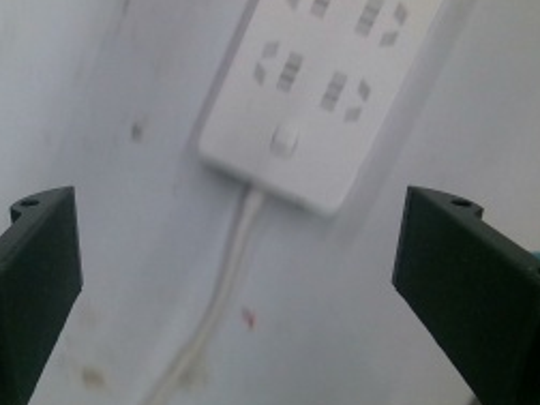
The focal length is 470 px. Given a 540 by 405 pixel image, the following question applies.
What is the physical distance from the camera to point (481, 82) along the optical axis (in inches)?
11.37

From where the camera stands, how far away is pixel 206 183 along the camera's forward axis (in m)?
0.28

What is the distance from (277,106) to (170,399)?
0.646 feet

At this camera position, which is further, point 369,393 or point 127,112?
point 369,393

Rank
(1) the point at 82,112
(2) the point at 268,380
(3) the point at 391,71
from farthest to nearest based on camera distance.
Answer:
(2) the point at 268,380
(1) the point at 82,112
(3) the point at 391,71

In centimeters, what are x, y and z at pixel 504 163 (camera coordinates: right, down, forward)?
(13.3, -2.2, 29.1)

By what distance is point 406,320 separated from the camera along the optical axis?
297 millimetres

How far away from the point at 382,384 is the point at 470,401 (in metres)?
0.05

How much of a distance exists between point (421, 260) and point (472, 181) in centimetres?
19.5

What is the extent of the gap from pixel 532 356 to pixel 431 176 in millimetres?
219

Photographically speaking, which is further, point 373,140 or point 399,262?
point 373,140

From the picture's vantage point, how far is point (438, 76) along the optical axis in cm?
28.7

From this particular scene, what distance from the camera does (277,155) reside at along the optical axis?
0.26 m

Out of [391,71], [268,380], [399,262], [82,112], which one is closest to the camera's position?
[399,262]

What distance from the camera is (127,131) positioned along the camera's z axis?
0.28 meters

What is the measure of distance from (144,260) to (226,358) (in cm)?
8.2

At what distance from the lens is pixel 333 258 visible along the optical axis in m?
0.29

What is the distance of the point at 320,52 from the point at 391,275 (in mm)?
137

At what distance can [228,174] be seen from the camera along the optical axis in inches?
11.14

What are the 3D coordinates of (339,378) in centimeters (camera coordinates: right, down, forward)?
(4.2, 11.0, 29.8)

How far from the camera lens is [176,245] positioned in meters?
0.28

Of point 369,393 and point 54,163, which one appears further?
point 369,393

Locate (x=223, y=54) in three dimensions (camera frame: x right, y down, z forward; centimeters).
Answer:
(-2.8, -8.8, 27.9)
